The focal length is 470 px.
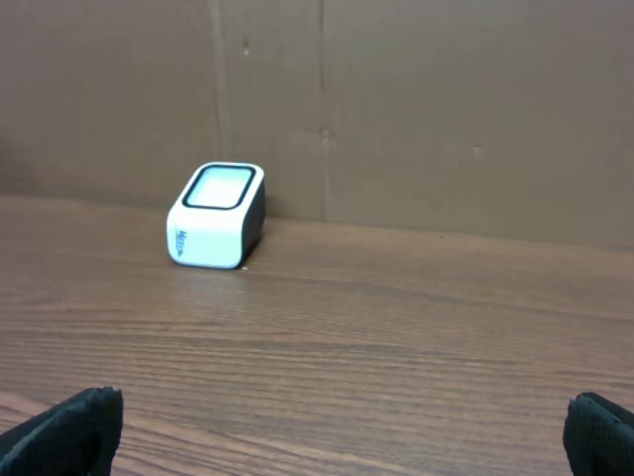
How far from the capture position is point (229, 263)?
20.76 inches

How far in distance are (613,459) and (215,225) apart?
0.471m

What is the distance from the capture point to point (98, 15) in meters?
0.629

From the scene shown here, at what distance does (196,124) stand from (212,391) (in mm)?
410

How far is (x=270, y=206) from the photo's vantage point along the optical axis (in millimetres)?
679

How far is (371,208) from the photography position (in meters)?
0.637

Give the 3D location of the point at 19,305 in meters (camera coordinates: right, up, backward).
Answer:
(-0.295, -0.067, -0.478)

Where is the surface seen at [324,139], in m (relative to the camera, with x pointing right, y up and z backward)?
(0.011, 0.129, -0.613)

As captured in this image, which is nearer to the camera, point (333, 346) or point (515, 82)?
point (333, 346)

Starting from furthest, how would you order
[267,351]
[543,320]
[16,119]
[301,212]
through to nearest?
[16,119] > [301,212] > [543,320] > [267,351]

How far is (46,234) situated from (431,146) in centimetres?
51.6

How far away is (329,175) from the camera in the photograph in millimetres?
633

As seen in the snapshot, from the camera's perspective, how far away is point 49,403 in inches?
13.93

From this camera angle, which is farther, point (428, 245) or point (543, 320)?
point (428, 245)

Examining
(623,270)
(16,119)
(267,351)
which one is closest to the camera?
(267,351)

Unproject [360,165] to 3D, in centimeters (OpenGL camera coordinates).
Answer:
(5.9, 9.6, -61.5)

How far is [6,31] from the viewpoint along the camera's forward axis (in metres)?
0.677

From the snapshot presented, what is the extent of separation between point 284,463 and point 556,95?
47.9 cm

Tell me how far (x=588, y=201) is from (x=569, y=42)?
0.188 meters

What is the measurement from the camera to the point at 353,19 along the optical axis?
0.544 m

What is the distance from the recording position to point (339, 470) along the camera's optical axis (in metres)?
0.292

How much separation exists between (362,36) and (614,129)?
0.311 meters
